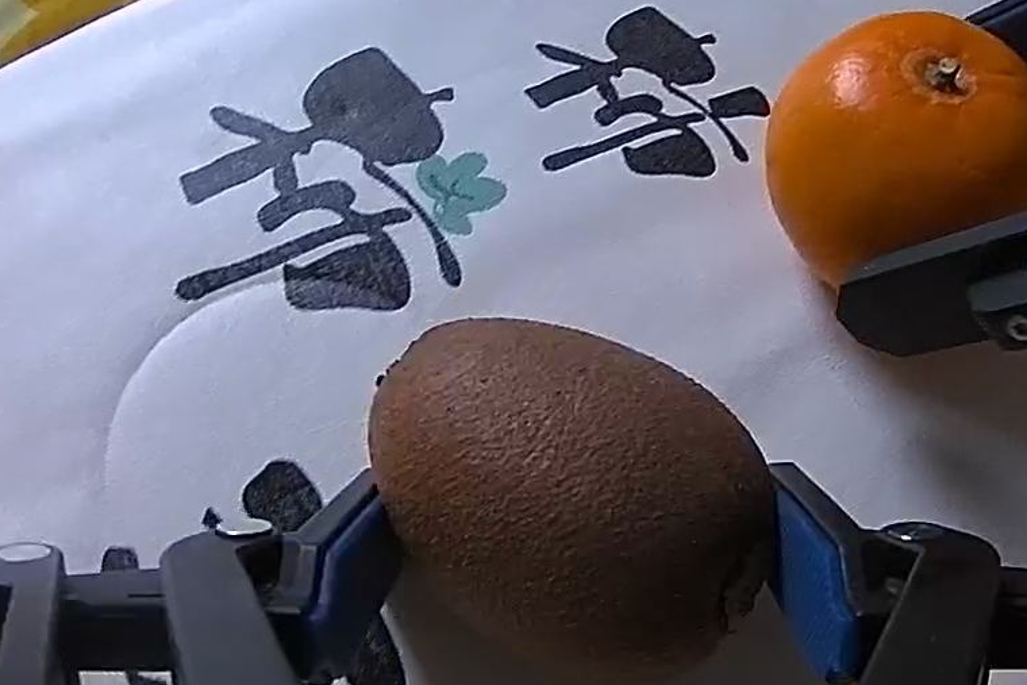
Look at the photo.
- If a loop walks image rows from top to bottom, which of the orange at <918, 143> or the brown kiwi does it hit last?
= the brown kiwi
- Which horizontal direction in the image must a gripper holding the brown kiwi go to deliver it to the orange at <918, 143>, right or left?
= right
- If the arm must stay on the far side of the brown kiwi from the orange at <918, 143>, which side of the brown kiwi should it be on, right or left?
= left
